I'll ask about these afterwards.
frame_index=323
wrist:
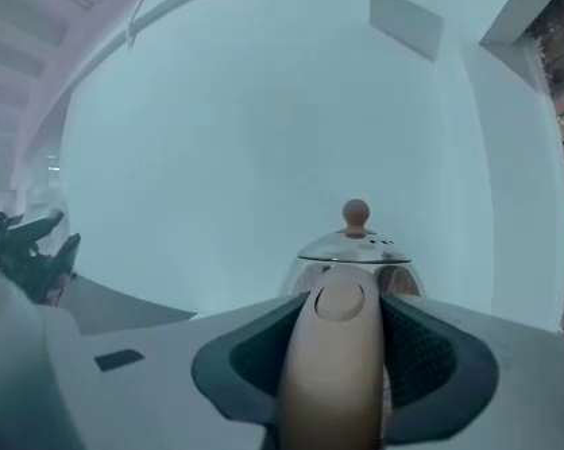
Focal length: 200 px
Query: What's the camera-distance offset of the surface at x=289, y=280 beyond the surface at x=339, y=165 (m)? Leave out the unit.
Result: 0.083
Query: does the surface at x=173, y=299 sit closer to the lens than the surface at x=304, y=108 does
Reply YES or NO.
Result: NO
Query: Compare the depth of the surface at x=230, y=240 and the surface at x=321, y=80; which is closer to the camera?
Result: surface at x=321, y=80
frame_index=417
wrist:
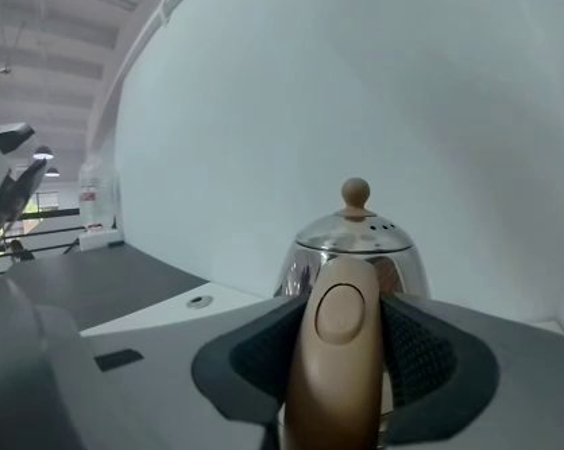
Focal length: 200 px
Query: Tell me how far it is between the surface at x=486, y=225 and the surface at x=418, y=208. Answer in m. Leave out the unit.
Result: 0.105
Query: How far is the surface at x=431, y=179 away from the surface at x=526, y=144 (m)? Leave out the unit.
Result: 0.155
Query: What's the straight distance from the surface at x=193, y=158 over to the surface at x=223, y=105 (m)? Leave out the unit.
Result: 0.191
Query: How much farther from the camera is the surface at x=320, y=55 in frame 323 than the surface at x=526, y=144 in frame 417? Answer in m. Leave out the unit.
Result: 0.331
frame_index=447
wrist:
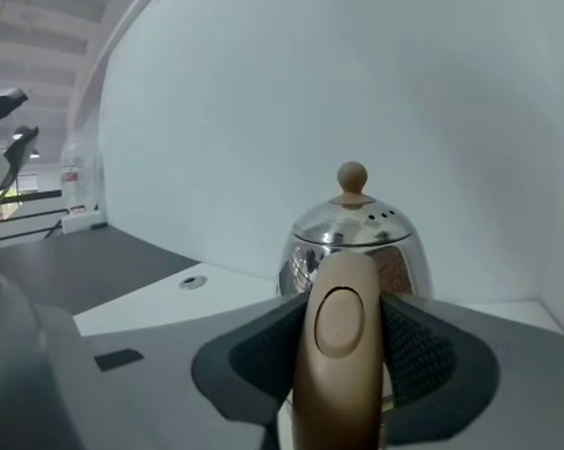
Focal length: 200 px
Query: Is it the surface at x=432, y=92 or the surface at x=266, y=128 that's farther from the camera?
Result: surface at x=266, y=128
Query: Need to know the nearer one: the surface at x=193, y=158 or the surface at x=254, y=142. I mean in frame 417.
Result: surface at x=254, y=142
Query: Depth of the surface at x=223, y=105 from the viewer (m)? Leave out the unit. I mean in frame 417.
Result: 0.498
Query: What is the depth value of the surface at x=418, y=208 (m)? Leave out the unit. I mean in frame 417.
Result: 0.250
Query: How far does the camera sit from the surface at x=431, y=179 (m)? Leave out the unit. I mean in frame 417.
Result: 0.230
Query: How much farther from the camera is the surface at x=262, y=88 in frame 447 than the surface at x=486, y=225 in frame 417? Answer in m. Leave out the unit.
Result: 0.198
